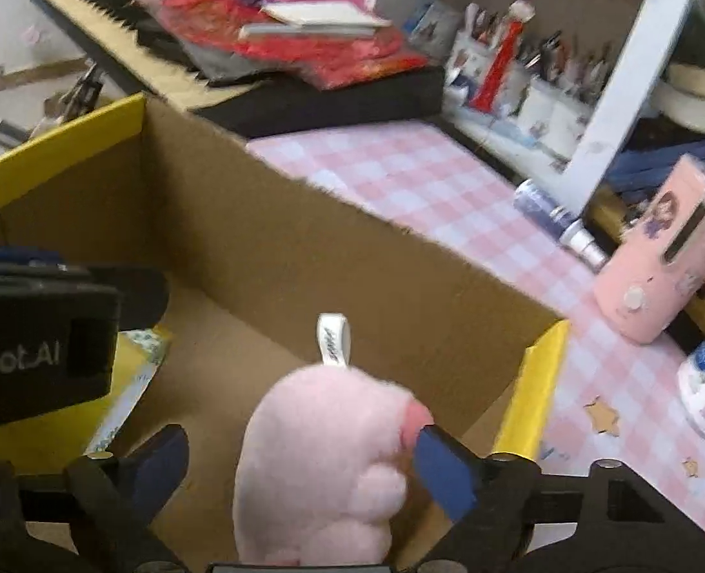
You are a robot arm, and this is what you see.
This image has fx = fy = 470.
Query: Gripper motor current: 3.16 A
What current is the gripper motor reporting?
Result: 3.16 A
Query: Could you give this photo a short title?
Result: Soft toy in a cardboard box
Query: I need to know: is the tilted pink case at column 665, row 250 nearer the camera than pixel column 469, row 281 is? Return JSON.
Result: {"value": false}
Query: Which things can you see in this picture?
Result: Plush toy, cardboard box, piano-style keyboard, checked tablecloth, tube, pens, gripper
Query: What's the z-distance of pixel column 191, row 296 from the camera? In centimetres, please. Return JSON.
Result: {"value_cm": 29.1}
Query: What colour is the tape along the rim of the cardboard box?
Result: The tape on the box's rim is yellow.
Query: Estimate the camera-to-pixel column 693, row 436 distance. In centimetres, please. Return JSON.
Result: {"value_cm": 33.7}
